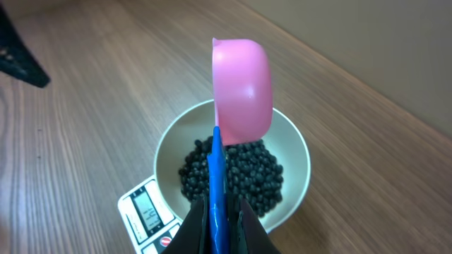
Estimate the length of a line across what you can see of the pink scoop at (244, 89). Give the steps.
Physical size ≈ 3.0 cm
Edges: (214, 92), (270, 88)
Apparent size = √((270 - 214)² + (92 - 88)²) = 56 px
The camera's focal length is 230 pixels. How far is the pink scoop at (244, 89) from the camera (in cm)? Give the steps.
Distance from the camera = focal length · physical size / apparent size = 230 · 3.0 / 56 = 12.3 cm
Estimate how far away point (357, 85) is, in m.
0.432
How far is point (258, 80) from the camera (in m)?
0.119
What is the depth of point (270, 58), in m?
0.491
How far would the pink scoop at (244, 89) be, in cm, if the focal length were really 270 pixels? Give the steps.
Distance from the camera = focal length · physical size / apparent size = 270 · 3.0 / 56 = 14.5 cm
